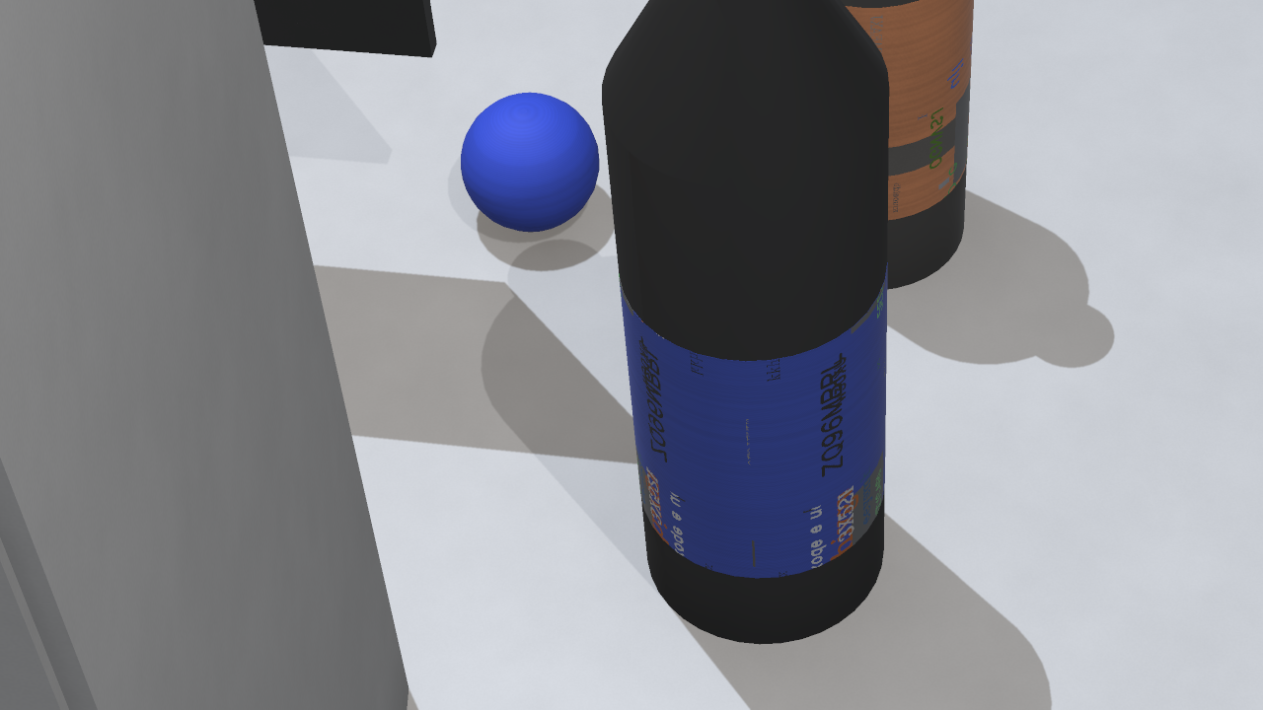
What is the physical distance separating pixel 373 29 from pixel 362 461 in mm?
166

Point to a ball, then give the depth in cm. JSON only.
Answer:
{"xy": [530, 162], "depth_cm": 105.4}

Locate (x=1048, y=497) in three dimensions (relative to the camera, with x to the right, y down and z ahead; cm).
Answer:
(15.6, 5.3, 98.7)

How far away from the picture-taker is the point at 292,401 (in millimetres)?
742

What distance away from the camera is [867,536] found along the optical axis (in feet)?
3.07

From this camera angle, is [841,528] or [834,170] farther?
[841,528]

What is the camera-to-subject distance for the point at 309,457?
0.77 metres

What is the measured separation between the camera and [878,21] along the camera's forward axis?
0.95 metres

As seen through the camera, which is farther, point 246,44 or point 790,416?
point 790,416

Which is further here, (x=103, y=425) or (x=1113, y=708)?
(x=1113, y=708)

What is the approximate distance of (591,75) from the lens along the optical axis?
115.7 centimetres

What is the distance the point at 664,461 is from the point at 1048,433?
0.608ft

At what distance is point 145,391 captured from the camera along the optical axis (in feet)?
1.88

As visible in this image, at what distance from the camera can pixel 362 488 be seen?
2.820 ft

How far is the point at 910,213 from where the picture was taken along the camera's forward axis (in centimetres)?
103.2

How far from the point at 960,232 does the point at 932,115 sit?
0.282 feet

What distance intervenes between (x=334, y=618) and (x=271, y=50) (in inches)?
17.51

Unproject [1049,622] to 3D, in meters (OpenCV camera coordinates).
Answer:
(0.150, 0.096, 0.949)
